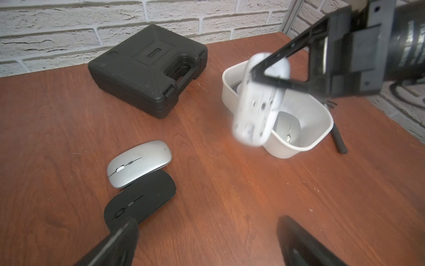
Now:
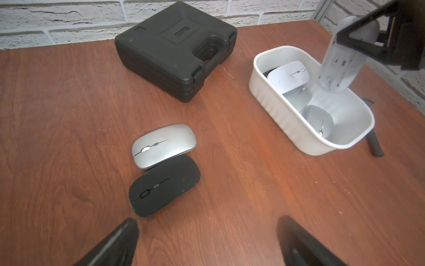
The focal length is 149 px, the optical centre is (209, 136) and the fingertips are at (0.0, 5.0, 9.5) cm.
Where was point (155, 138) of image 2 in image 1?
[130, 157]
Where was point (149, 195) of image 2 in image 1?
[124, 214]
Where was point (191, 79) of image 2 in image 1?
[162, 97]
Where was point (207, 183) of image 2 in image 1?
[183, 195]
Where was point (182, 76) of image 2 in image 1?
[154, 95]
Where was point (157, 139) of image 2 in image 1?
[132, 158]
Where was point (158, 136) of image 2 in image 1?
[133, 154]
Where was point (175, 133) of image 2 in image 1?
[150, 150]
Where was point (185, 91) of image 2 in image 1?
[158, 109]
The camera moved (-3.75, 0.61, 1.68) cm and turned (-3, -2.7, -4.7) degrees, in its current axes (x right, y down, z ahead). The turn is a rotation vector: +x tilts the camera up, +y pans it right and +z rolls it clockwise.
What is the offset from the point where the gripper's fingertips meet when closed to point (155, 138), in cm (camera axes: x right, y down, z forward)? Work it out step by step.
Same point in image 1: (130, 157)
Lens distortion: small
Without the rotation = (130, 157) rotated by (3, 2.7, 4.7) degrees = (138, 143)
Disparity in x = 138 − 155 = -17 px
Pixels from centre = 138 − 209 = -71 px
Depth = (focal length × move right − pixels from centre × move ahead) / disparity = (149 × (-3.75) − (-71) × 1.68) / (-17) = (-558.75 − (-119.28)) / (-17) = -439.47 / (-17) = 25.9 cm
Right of the camera = (x − centre x) × depth / focal length = (155 − 209) × 25.9 / 149 = -9.4 cm
Down from the camera = (y − centre y) × depth / focal length = (138 − 136) × 25.9 / 149 = 0.3 cm
Offset = (right, down, depth) − fingertips = (-9.4, 0.3, 25.9) − (0.0, 5.0, 9.5) = (-9.4, -4.7, 16.4) cm
Between the fingers? no
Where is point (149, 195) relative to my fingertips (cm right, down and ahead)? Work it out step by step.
Same point in image 1: (124, 214)
Lens distortion: small
Without the rotation = (124, 214) rotated by (3, 2.7, 4.7) degrees = (130, 196)
Disparity in x = 130 − 149 = -19 px
Pixels from centre = 130 − 209 = -79 px
Depth = (focal length × move right − pixels from centre × move ahead) / disparity = (149 × (-3.75) − (-79) × 1.68) / (-19) = (-558.75 − (-132.72)) / (-19) = -426.03 / (-19) = 22.4 cm
Right of the camera ≈ -9.0 cm
Down from the camera ≈ 8.3 cm
Offset = (right, down, depth) − fingertips = (-9.0, 8.3, 22.4) − (0.0, 5.0, 9.5) = (-9.0, 3.3, 12.9) cm
Between the fingers? no
